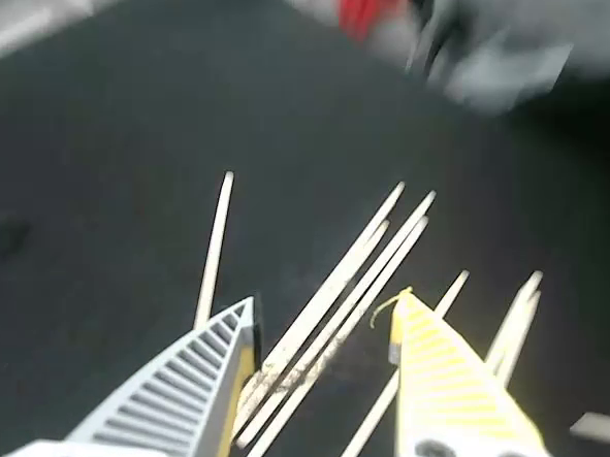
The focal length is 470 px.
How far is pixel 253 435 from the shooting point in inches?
9.63

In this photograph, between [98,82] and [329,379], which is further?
[98,82]

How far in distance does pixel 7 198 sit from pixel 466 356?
11.48 inches

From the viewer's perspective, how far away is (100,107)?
32.8cm

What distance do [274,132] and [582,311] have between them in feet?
0.762

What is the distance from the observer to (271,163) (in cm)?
32.5

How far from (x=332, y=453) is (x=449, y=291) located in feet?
0.391

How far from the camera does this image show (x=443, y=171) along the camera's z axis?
13.35 inches

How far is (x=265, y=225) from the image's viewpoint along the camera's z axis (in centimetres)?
30.2

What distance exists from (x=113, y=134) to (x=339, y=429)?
0.238 meters

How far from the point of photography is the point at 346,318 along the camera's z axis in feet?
0.917

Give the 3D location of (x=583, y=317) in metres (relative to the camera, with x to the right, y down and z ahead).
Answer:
(0.172, 0.055, 0.299)

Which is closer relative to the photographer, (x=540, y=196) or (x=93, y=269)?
(x=93, y=269)

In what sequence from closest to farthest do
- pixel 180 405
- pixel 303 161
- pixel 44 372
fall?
pixel 180 405 < pixel 44 372 < pixel 303 161

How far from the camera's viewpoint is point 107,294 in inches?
10.58

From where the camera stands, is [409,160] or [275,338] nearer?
[275,338]

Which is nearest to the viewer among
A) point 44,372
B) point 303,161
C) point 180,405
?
point 180,405

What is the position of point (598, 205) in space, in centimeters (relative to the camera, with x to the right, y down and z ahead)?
(20.7, -1.6, 34.2)

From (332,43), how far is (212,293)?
23.4 centimetres

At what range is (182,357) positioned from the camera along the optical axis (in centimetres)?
10.0

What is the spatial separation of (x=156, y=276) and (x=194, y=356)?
188mm

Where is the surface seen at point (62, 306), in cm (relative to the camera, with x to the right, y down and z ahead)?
(-13.8, 4.5, 26.3)

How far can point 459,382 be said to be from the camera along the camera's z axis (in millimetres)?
95
